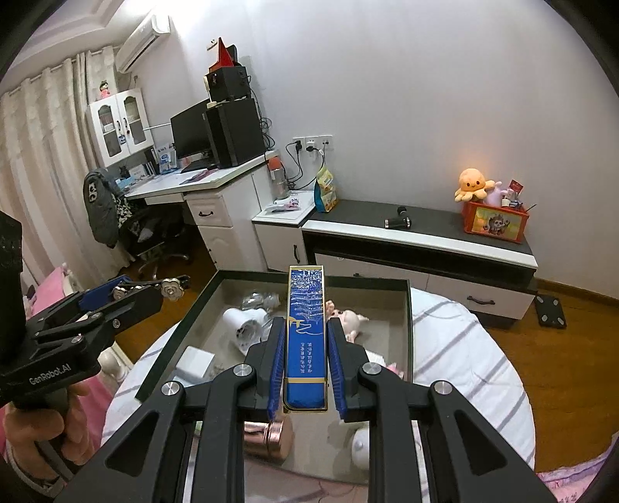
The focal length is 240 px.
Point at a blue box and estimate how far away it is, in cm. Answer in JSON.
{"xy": [306, 329], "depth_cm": 10.4}
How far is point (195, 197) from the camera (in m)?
1.112
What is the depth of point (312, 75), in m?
0.951
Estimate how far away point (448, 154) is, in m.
0.915
